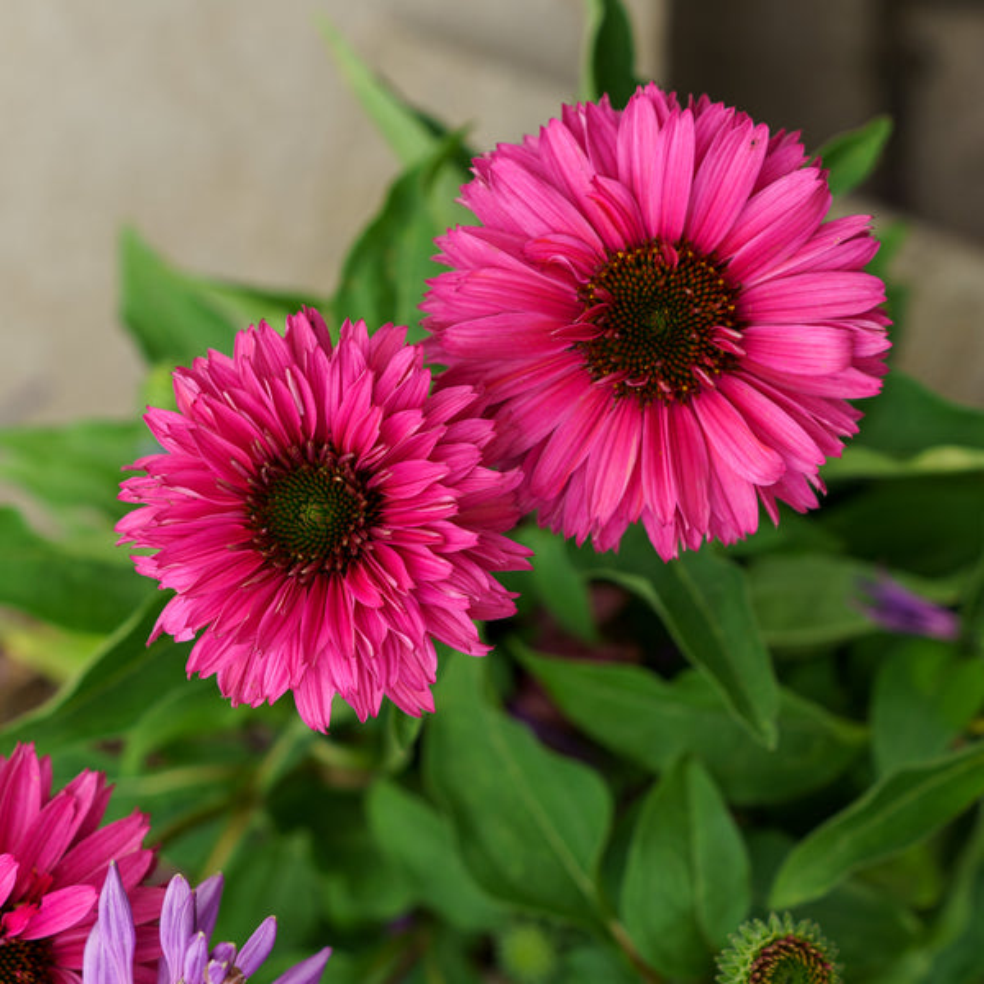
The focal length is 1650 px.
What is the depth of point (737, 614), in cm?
31.6
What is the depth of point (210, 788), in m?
0.41
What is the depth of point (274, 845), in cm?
41.4
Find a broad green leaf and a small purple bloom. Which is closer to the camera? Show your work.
Broad green leaf: pixel (697, 727), depth ~ 37.3 cm
Small purple bloom: pixel (184, 940), depth ~ 25.9 cm
Comparison: 25.9 < 37.3
Closer: small purple bloom
